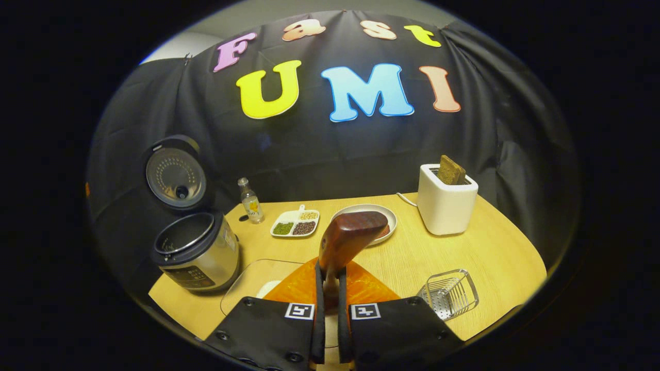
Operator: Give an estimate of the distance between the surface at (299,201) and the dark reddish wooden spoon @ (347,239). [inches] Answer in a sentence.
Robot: The distance is about 27.6 in.
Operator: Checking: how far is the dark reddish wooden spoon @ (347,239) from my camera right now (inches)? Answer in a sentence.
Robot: That's 3.1 in.
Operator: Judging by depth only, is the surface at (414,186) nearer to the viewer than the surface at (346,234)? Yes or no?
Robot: No
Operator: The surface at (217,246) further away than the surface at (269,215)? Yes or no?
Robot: No
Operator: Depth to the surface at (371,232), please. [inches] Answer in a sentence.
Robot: I'd say 3.1 in.
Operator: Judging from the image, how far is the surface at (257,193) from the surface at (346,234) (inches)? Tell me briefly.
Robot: Close to 31.8 in.
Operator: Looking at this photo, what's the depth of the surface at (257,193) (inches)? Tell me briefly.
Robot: Roughly 30.9 in.
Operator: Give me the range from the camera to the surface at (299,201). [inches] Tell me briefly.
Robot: Somewhere near 30.0 in.
